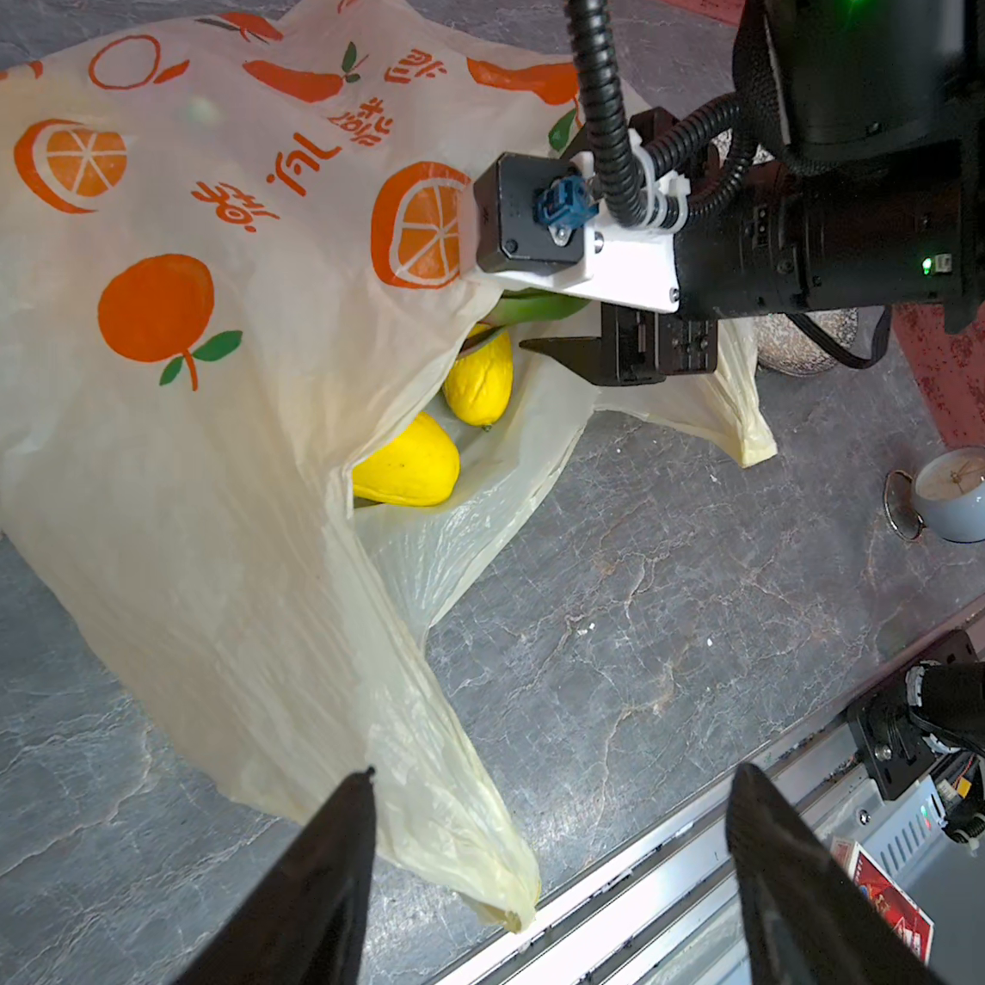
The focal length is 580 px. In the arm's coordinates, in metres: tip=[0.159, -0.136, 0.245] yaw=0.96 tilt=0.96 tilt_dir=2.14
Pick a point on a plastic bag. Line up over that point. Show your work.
Plastic bag: at (143, 248)
Going straight down, the gripper lands at: (413, 765)
Gap right in the picture ≈ -0.100 m
Gap up in the picture ≈ 0.151 m
Picture right, in the arm's axes = (cos(yaw), sin(yaw)) = (cos(0.96), sin(0.96)) = (0.574, 0.819)
Picture up, in the arm's axes = (-sin(yaw), cos(yaw)) = (-0.819, 0.574)
Move = gap right × picture right + gap up × picture up = -0.100 × (0.574, 0.819) + 0.151 × (-0.819, 0.574) = (-0.181, 0.005) m
Target = tip + move = (0.159, -0.136) + (-0.181, 0.005) = (-0.022, -0.131) m
Distance to move = √((-0.181)² + 0.005²) = 0.181 m
Lined up to begin with (within 0.02 m)? 0.181 ≥ 0.02, so no
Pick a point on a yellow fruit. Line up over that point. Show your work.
Yellow fruit: at (413, 470)
Going straight down, the gripper lands at: (413, 765)
Gap right in the picture ≈ 0.020 m
Gap up in the picture ≈ 0.127 m
Picture right, in the arm's axes = (cos(yaw), sin(yaw)) = (cos(0.96), sin(0.96)) = (0.574, 0.819)
Picture up, in the arm's axes = (-sin(yaw), cos(yaw)) = (-0.819, 0.574)
Move = gap right × picture right + gap up × picture up = 0.020 × (0.574, 0.819) + 0.127 × (-0.819, 0.574) = (-0.093, 0.089) m
Target = tip + move = (0.159, -0.136) + (-0.093, 0.089) = (0.066, -0.047) m
Distance to move = √((-0.093)² + 0.089²) = 0.129 m
Lined up to begin with (within 0.02 m)? 0.129 ≥ 0.02, so no
